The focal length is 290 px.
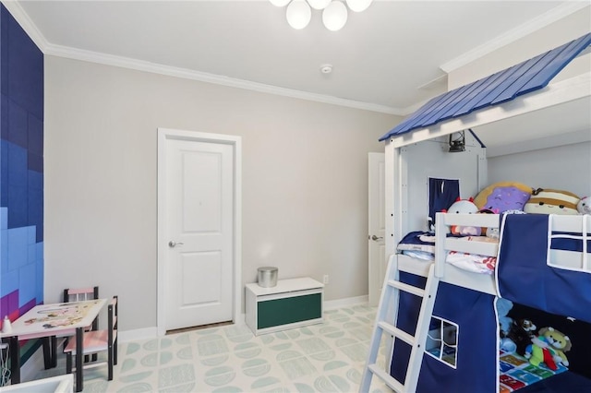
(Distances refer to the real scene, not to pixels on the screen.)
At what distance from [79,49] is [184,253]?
2042 millimetres

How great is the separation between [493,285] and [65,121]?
3358 millimetres

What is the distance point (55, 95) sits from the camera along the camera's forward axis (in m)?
2.50

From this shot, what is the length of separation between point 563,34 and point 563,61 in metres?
0.97

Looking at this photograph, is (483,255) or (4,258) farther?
(4,258)

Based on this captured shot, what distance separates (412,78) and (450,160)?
3.54 ft

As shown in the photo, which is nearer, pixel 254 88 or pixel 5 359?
pixel 5 359

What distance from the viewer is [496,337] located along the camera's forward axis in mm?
1536

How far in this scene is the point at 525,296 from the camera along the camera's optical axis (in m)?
1.33

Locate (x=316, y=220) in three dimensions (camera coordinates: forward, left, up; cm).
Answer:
(356, -25, -30)

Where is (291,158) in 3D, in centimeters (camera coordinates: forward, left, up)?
(343, 5, 45)

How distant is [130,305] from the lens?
2730 mm

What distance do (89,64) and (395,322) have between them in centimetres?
334

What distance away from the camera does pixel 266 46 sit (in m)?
2.49

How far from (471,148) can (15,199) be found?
3.64 metres

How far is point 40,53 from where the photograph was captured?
2398 millimetres

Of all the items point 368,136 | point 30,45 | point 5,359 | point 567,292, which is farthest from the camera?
point 368,136

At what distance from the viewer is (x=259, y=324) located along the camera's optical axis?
9.47 ft

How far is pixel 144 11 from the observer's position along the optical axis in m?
2.04

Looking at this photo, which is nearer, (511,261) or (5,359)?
(511,261)

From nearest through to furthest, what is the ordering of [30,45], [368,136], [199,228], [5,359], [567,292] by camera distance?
[567,292]
[5,359]
[30,45]
[199,228]
[368,136]

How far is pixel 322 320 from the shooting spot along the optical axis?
10.4 feet

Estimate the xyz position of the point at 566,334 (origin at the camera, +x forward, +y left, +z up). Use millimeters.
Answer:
(2160, -1995, -1016)
